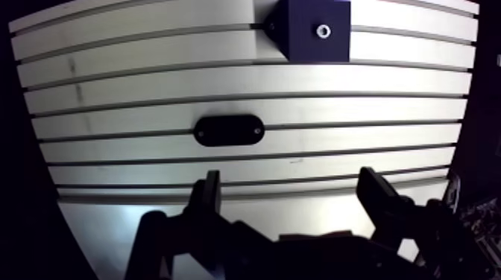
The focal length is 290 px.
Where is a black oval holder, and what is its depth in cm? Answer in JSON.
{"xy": [228, 130], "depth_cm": 41.6}
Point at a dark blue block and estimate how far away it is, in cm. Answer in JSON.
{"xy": [298, 42], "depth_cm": 30.2}
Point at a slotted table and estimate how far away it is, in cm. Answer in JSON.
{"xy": [358, 77], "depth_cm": 39.0}
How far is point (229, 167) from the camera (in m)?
0.459
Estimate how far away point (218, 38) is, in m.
0.365
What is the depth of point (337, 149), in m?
0.446
